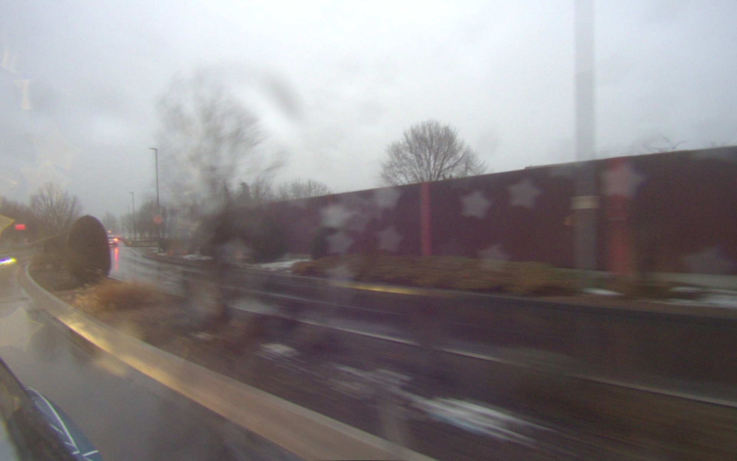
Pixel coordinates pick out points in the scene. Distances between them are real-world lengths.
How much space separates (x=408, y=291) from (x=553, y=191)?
4.67 m

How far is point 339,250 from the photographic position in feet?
49.4

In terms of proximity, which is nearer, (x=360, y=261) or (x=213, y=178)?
(x=213, y=178)

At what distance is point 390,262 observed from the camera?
36.6ft

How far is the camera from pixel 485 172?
11.6 m

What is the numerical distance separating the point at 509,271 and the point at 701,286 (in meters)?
3.36

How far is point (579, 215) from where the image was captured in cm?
965

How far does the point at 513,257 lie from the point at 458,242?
6.45 feet

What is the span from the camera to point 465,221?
12299mm

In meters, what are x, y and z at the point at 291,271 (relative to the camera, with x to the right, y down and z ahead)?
(-2.56, 1.48, 13.82)

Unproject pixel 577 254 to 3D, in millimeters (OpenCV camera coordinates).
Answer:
(5432, 616, 9707)

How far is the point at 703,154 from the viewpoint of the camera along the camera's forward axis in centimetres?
804

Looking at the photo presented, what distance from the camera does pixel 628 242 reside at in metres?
8.82

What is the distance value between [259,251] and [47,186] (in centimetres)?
1659

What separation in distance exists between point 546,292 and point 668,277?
2082 mm

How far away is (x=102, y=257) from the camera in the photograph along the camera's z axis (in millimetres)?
11124

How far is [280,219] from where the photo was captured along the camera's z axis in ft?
18.8

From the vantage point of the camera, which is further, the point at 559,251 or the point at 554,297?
the point at 559,251

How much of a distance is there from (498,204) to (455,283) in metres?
3.41

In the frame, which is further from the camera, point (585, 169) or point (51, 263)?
point (51, 263)

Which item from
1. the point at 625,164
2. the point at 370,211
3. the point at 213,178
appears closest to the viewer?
the point at 213,178

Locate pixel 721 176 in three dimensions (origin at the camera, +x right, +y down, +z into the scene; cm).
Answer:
(738, -105, 788)

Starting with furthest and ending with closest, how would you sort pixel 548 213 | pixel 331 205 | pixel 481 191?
1. pixel 331 205
2. pixel 481 191
3. pixel 548 213
